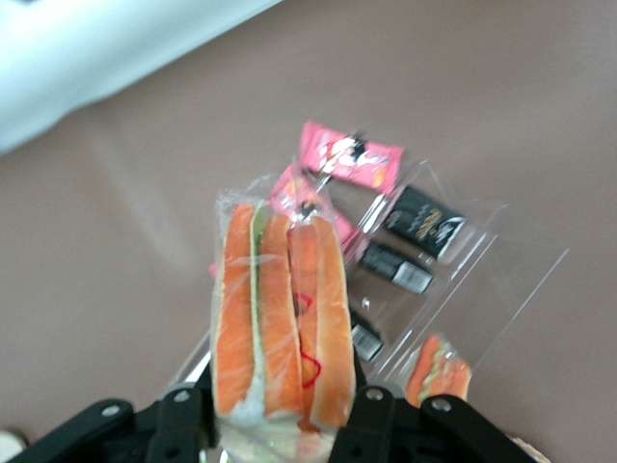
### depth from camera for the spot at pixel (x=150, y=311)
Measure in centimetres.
53.6 centimetres

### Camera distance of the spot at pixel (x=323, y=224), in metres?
0.157 metres

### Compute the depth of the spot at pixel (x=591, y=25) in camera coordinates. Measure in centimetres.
47.9 centimetres

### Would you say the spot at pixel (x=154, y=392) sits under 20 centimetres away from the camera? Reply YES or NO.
NO

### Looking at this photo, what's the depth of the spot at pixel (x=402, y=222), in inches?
15.1 inches

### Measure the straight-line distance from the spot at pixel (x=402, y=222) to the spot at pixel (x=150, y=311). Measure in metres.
0.382 metres

